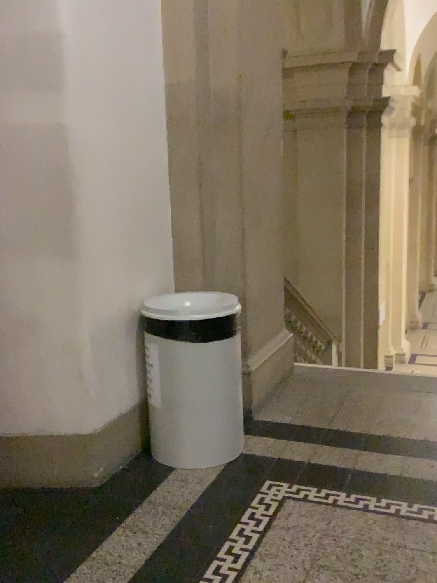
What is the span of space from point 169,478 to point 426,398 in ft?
5.36

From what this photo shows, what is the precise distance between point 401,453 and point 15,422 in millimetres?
1725

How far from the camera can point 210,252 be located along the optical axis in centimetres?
337

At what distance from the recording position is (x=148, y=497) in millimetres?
2679

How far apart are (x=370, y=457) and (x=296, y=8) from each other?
2.73 metres

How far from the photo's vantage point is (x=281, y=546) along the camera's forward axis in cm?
228

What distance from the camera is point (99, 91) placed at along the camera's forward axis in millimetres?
2649

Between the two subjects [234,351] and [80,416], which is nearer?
[80,416]

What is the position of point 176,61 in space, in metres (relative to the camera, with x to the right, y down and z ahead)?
(-0.20, -1.10, 3.11)

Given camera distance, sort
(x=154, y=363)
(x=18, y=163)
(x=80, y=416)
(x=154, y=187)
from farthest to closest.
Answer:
1. (x=154, y=187)
2. (x=154, y=363)
3. (x=80, y=416)
4. (x=18, y=163)

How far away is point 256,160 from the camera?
11.7ft

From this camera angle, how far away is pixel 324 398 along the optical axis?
3.75m

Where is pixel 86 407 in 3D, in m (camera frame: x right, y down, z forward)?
(-0.56, 0.49, 2.76)

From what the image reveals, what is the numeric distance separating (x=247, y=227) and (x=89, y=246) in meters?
1.09

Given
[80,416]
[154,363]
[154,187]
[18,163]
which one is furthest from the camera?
[154,187]

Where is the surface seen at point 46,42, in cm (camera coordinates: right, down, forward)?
(-65, -94, 247)

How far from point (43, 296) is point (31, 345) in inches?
8.7

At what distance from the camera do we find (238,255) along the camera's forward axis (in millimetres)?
3459

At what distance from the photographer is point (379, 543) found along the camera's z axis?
2285 mm

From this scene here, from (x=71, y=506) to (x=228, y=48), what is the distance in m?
2.22

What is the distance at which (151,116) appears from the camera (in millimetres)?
3119

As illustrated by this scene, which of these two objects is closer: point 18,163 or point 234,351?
point 18,163

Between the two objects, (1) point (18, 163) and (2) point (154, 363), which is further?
(2) point (154, 363)
